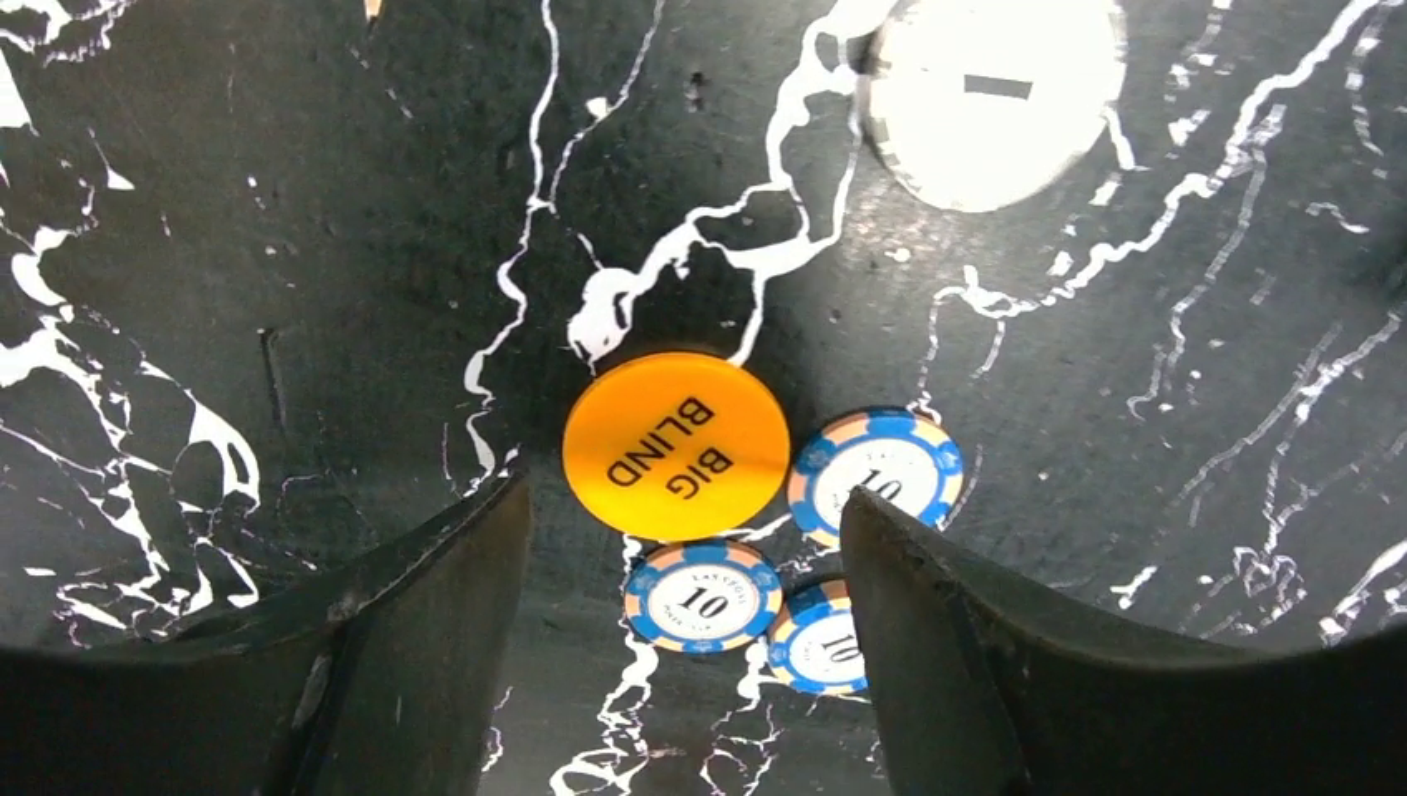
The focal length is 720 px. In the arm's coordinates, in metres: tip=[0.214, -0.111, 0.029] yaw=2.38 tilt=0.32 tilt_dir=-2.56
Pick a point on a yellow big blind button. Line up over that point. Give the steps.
Yellow big blind button: at (676, 443)
Spot straight below the gripper: (676, 466)
Gap right in the picture ~ -0.001 m
Gap up in the picture ~ 0.006 m
Picture right, in the arm's axes = (cos(yaw), sin(yaw)) = (cos(2.38), sin(2.38)) = (-0.724, 0.690)
Picture up, in the arm's axes = (-sin(yaw), cos(yaw)) = (-0.690, -0.724)
Move = gap right * picture right + gap up * picture up = -0.001 * (-0.724, 0.690) + 0.006 * (-0.690, -0.724) = (-0.003, -0.005) m
New position = tip + move = (0.214, -0.111) + (-0.003, -0.005) = (0.211, -0.116) m
Length of the move = sqrt((-0.003)**2 + (-0.005)**2) = 0.006 m
Already lined up (within 0.02 m)? 0.006 < 0.02, so yes
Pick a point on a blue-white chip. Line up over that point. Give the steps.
Blue-white chip: at (705, 584)
Spot straight below the gripper: (676, 466)
Gap right in the picture ~ 0.007 m
Gap up in the picture ~ -0.039 m
Picture right, in the arm's axes = (cos(yaw), sin(yaw)) = (cos(2.38), sin(2.38)) = (-0.724, 0.690)
Picture up, in the arm's axes = (-sin(yaw), cos(yaw)) = (-0.690, -0.724)
Move = gap right * picture right + gap up * picture up = 0.007 * (-0.724, 0.690) + (-0.039) * (-0.690, -0.724) = (0.022, 0.033) m
New position = tip + move = (0.214, -0.111) + (0.022, 0.033) = (0.236, -0.078) m
Length of the move = sqrt(0.022**2 + 0.033**2) = 0.040 m
Already lined up (within 0.02 m)? 0.040 >= 0.02, so no
